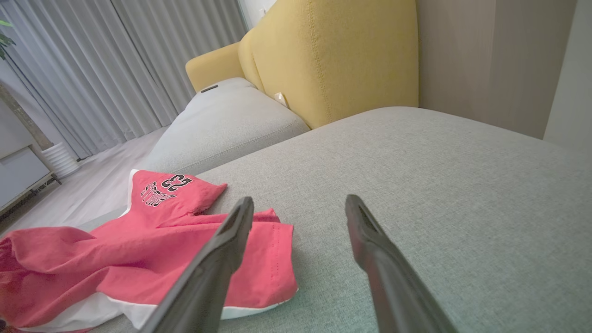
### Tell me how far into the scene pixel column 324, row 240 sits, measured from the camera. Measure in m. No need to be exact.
0.21

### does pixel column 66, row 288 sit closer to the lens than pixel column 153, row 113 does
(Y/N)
Y

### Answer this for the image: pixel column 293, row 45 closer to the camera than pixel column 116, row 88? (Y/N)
Y

